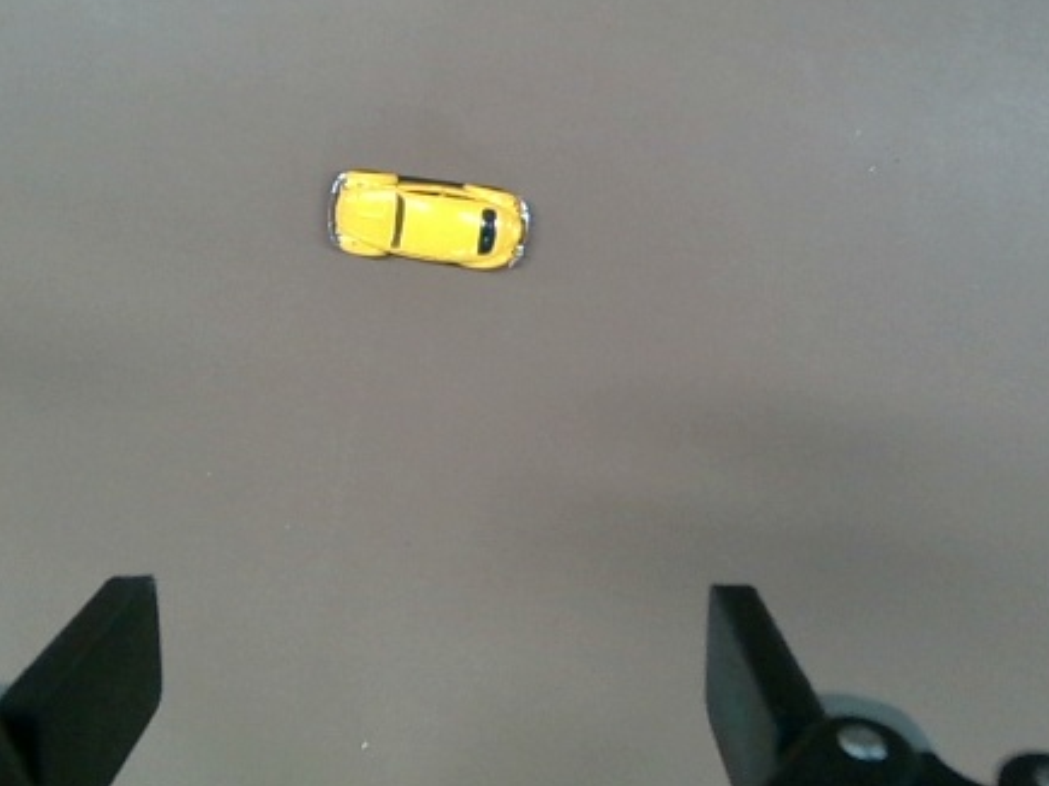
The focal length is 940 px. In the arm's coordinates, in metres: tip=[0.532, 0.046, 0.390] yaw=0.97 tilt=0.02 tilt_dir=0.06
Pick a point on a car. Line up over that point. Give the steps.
Car: at (428, 220)
Where the gripper would land: (470, 278)
Offset right in the image ≈ -0.022 m
Offset up in the image ≈ 0.037 m
Image right, in the arm's axes = (cos(yaw), sin(yaw)) = (cos(0.97), sin(0.97)) = (0.565, 0.825)
Image up, in the arm's axes = (-sin(yaw), cos(yaw)) = (-0.825, 0.565)
Move = offset right × image right + offset up × image up = -0.022 × (0.565, 0.825) + 0.037 × (-0.825, 0.565) = (-0.043, 0.003) m
Target = tip + move = (0.532, 0.046) + (-0.043, 0.003) = (0.489, 0.049) m
Length of the move = √((-0.043)² + 0.003²) = 0.043 m
Lined up before the move (within 0.02 m)? 0.043 ≥ 0.02, so no
